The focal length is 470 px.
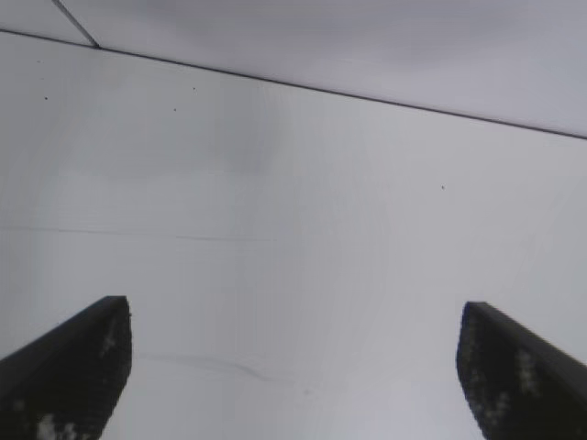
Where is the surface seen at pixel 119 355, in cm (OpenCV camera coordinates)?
(-4.2, 3.5, 11.3)

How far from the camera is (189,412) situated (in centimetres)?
26.7

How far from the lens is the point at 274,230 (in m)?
0.281

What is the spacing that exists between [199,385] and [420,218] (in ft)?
0.535

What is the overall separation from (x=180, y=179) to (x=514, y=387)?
22.2 centimetres

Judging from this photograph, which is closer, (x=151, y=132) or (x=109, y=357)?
(x=109, y=357)

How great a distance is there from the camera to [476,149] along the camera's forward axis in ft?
0.976

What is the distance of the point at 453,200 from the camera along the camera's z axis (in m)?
0.293

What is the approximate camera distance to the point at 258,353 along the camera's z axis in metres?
0.274

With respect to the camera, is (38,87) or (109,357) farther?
(38,87)

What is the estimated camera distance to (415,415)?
0.278 m

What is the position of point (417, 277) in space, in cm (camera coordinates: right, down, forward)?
(7.4, 4.1, 28.6)

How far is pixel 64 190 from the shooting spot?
0.273 meters

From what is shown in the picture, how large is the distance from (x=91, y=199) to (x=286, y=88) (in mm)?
133

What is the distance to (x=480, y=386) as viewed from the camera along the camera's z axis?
0.111 m

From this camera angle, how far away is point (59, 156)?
274 millimetres

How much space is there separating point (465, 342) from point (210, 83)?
22.2cm

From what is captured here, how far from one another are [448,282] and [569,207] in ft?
0.301

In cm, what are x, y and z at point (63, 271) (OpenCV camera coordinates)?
(-13.2, 3.5, 26.9)

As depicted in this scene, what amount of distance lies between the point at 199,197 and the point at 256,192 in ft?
0.111
